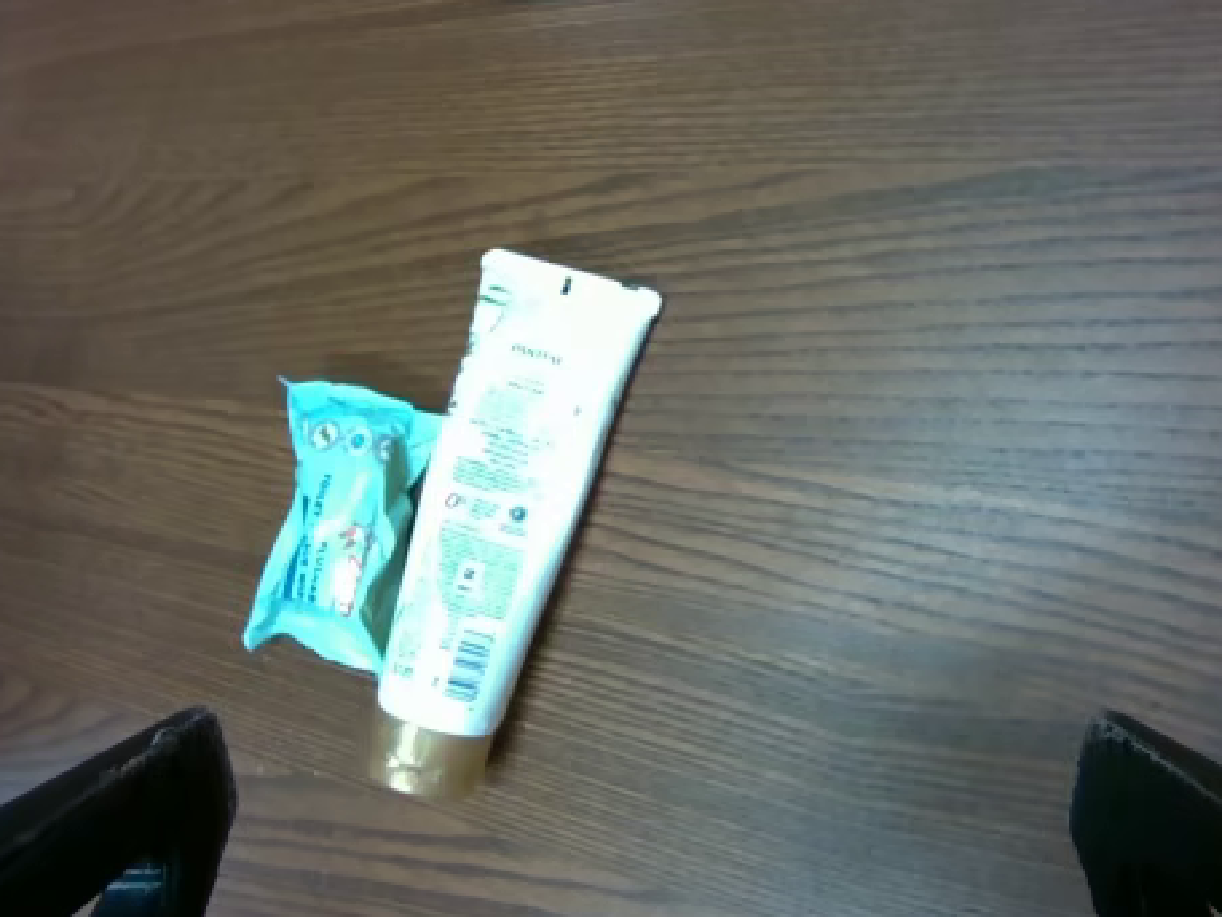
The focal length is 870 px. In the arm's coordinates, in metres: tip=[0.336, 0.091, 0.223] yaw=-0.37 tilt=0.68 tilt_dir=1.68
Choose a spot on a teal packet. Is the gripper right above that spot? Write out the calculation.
Teal packet: pixel (363, 433)
Going straight down, the gripper lands at: (877, 637)
Error right in the image ≈ -0.209 m
Error up in the image ≈ 0.082 m
Image right, in the arm's axes = (cos(yaw), sin(yaw)) = (cos(-0.37), sin(-0.37)) = (0.932, -0.362)
Image up, in the arm's axes = (-sin(yaw), cos(yaw)) = (0.362, 0.932)
Move = error right · image right + error up · image up = -0.209 · (0.932, -0.362) + 0.082 · (0.362, 0.932) = (-0.165, 0.152) m
New position = tip + move = (0.336, 0.091) + (-0.165, 0.152) = (0.171, 0.243) m
Length of the move = √((-0.165)² + 0.152²) = 0.224 m
Lined up (within 0.02 m)? 0.224 ≥ 0.02, so no
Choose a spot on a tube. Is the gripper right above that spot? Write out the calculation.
Tube: pixel (564, 320)
Going straight down, the gripper lands at: (877, 637)
Error right in the image ≈ -0.116 m
Error up in the image ≈ 0.123 m
Image right, in the arm's axes = (cos(yaw), sin(yaw)) = (cos(-0.37), sin(-0.37)) = (0.932, -0.362)
Image up, in the arm's axes = (-sin(yaw), cos(yaw)) = (0.362, 0.932)
Move = error right · image right + error up · image up = -0.116 · (0.932, -0.362) + 0.123 · (0.362, 0.932) = (-0.064, 0.157) m
New position = tip + move = (0.336, 0.091) + (-0.064, 0.157) = (0.272, 0.248) m
Length of the move = √((-0.064)² + 0.157²) = 0.170 m
Lined up (within 0.02 m)? 0.170 ≥ 0.02, so no
